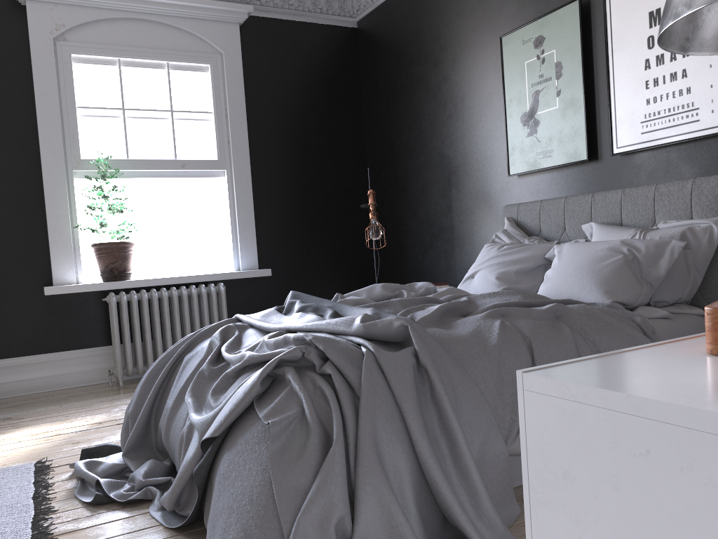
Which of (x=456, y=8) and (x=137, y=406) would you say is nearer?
(x=137, y=406)

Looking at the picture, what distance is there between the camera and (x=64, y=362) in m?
5.48

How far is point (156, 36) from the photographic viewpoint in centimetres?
575

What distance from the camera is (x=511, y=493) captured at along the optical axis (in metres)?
2.32

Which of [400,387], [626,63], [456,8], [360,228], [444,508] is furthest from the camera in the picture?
[360,228]

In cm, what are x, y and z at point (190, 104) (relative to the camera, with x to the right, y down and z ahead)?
(-160, -168, 590)

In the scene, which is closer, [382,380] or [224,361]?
[382,380]

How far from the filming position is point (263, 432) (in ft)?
6.85

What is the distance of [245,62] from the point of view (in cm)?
624

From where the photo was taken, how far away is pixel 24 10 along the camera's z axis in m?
5.32

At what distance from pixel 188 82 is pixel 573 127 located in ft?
11.8

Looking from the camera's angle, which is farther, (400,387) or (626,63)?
(626,63)

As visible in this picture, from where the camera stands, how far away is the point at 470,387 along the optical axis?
7.62 ft

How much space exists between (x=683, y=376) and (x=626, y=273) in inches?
112

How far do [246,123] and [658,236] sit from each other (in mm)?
4062

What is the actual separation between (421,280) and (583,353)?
3466mm

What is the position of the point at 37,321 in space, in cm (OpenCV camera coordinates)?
(-279, 34, 539)

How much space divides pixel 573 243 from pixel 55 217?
4217 millimetres

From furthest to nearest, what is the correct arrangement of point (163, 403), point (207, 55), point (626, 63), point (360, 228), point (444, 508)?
point (360, 228)
point (207, 55)
point (626, 63)
point (163, 403)
point (444, 508)

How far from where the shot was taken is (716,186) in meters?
3.30

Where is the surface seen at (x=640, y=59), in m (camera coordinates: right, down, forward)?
(1.70, -1.34, 3.75)

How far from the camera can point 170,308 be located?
5.73 meters

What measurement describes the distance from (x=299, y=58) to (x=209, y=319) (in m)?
2.88
